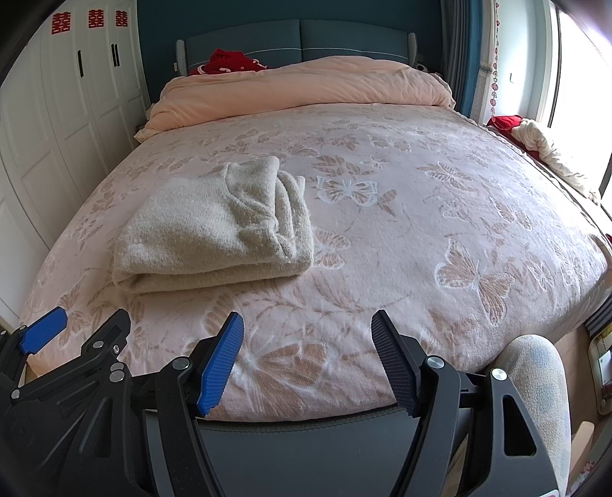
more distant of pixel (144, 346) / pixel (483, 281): pixel (483, 281)
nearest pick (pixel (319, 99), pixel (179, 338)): pixel (179, 338)
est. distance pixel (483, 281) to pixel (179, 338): 37.6 centimetres
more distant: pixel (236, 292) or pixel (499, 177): pixel (499, 177)
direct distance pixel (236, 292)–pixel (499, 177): 70.8 centimetres
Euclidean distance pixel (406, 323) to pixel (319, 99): 104.6 centimetres
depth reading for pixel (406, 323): 22.6 centimetres
